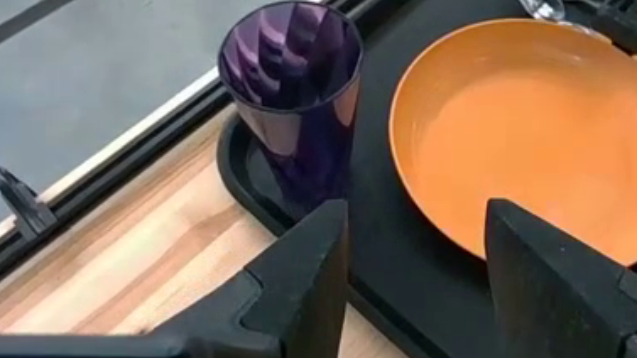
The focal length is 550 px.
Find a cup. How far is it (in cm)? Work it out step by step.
Location: (289, 61)
Edges: (250, 129), (358, 72)
Size in pixels = sqrt((358 - 250)^2 + (129 - 72)^2) = 122 px
Actual size: about 8.0 cm
Depth = focal length * actual size / size in pixels = 550 * 8.0 / 122 = 36.1 cm
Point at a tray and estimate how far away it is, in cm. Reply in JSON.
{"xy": [421, 287], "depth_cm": 42.6}
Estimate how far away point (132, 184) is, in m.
0.468
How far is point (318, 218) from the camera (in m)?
0.095
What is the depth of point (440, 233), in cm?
45.0
